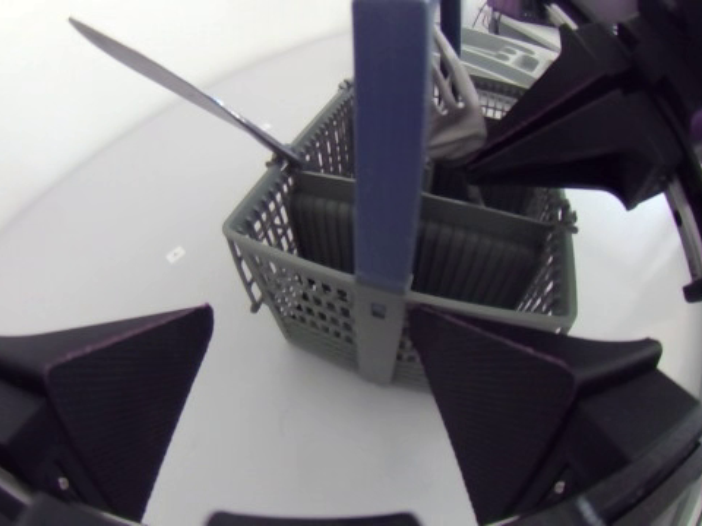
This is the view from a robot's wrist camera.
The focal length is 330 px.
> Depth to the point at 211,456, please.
17.6 centimeters
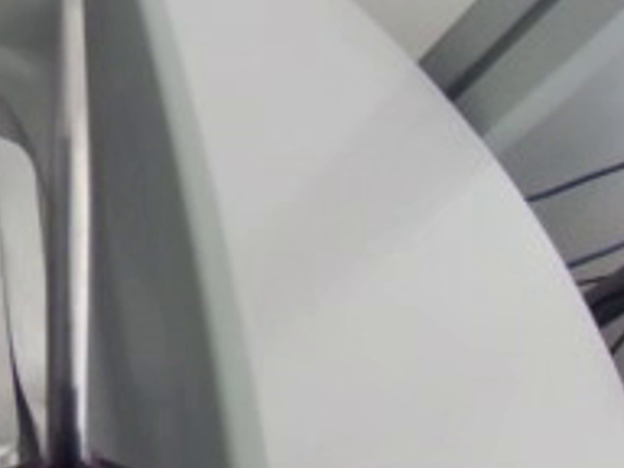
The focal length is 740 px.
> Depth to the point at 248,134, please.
27.7 centimeters
